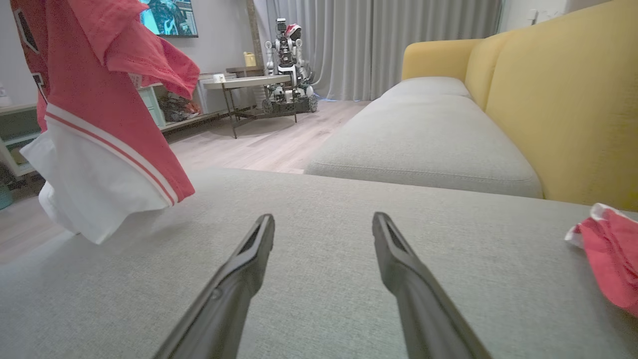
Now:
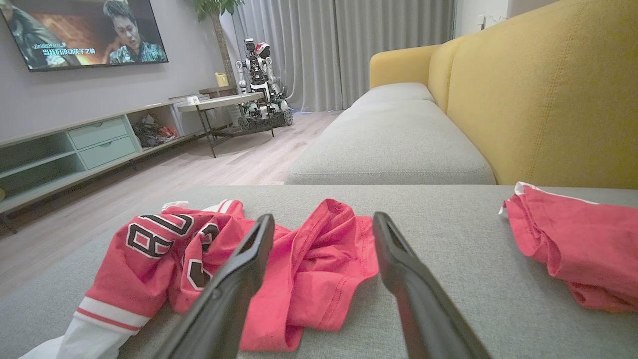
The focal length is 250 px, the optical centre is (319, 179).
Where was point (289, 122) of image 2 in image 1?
[313, 109]
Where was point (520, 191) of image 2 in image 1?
[599, 216]
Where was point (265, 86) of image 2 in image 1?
[292, 69]
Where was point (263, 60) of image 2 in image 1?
[293, 42]
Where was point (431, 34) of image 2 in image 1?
[474, 27]
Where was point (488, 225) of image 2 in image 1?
[552, 252]
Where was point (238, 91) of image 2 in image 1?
[265, 73]
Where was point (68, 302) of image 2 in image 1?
[57, 283]
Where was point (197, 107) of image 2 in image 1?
[223, 86]
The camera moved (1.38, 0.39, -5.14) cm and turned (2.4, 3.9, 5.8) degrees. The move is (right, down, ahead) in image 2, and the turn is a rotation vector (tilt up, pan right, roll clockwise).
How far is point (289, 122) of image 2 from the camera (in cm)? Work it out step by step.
Same point in image 1: (313, 109)
Lens distortion: small
With the camera's turn undone = (313, 109) rotated by (-2.4, -3.9, -5.8) degrees = (290, 122)
Disparity in x = 290 - 289 = 1 px, too small to triangulate
Depth ≈ 295.8 cm
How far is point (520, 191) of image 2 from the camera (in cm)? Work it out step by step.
Same point in image 1: (599, 216)
Lens distortion: too large to triangulate
Depth ≈ 29.2 cm
